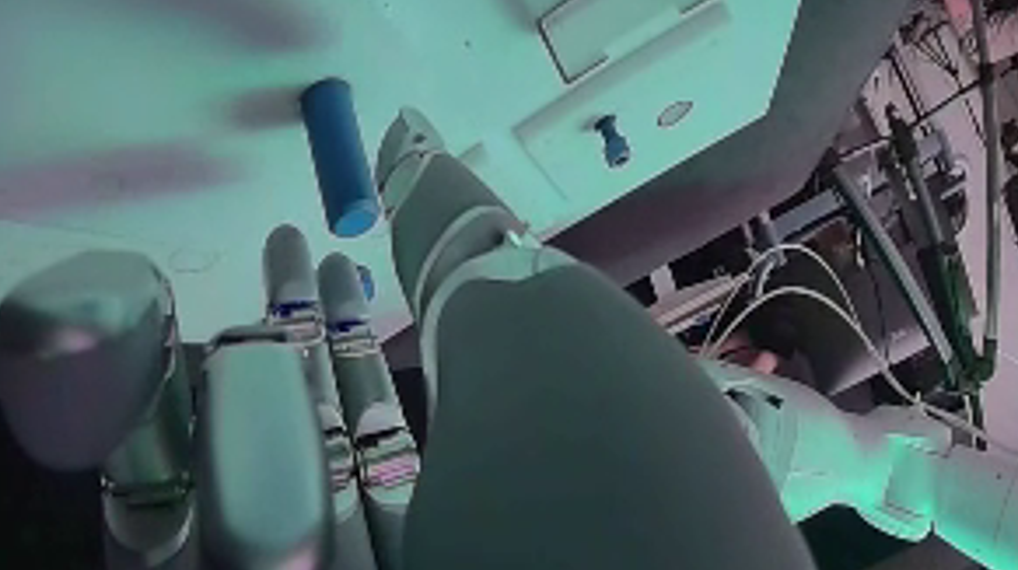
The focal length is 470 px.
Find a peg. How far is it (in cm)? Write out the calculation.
Position in the image: (337, 155)
Endpoints: (322, 82), (358, 235)
Span in the image = sqrt((358 - 322)^2 + (235 - 82)^2) = 157 px
True span ≈ 4.2 cm
Depth = focal length * true span / span in the image = 470 * 4.2 / 157 = 12.6 cm
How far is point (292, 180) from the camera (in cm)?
17.8
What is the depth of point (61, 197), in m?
0.122
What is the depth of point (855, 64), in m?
0.272
